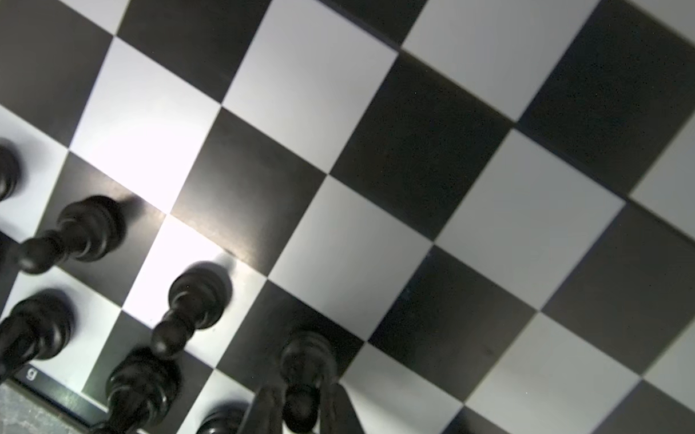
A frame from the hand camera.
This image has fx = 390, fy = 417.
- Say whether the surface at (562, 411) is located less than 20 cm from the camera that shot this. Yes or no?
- yes
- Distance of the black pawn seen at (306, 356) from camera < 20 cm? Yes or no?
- yes
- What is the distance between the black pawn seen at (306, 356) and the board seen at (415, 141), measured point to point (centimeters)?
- 5.8 cm
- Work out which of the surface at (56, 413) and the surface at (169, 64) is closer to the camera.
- the surface at (169, 64)
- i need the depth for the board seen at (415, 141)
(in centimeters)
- 9.5 cm
